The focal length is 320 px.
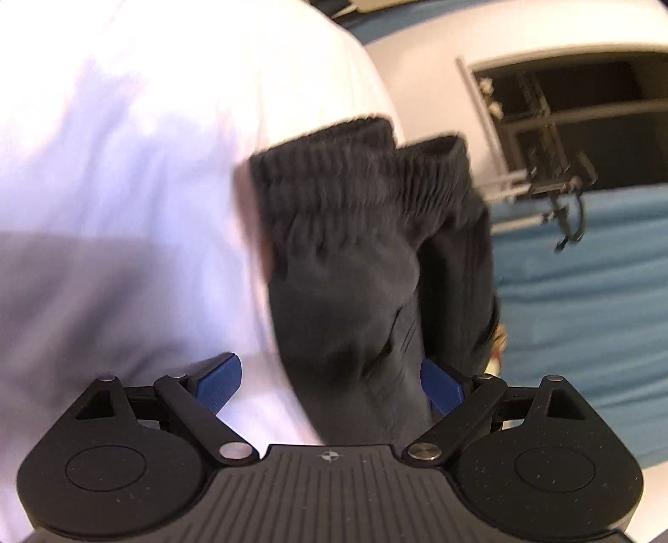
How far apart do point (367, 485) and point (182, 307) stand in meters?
0.110

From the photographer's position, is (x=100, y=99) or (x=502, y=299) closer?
(x=100, y=99)

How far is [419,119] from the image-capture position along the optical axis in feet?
4.362

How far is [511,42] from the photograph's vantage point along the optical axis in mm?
1031

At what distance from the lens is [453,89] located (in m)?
1.225

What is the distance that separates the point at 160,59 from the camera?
0.402ft

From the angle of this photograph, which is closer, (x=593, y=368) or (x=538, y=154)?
(x=538, y=154)

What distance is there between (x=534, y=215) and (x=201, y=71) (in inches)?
41.82

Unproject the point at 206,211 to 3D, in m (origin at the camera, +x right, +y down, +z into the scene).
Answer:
(-0.061, -0.029, 0.145)

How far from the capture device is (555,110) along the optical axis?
3.683 ft

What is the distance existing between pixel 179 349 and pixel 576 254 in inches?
57.82

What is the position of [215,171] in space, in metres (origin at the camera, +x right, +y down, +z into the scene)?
(-0.061, -0.051, 0.151)

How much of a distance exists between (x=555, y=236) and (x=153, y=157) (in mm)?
1428

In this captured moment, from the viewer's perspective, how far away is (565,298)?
115.1 centimetres

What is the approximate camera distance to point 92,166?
0.095m

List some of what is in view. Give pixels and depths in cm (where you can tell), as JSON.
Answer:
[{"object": "garment steamer stand", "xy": [556, 188], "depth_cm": 84.7}, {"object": "dark grey trousers", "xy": [360, 269]}, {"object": "dark window", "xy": [590, 107]}, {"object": "white bed sheet", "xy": [121, 167], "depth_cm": 10.7}]

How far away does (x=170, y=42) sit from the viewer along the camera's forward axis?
4.98 inches

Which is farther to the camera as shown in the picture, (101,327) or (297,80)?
(297,80)
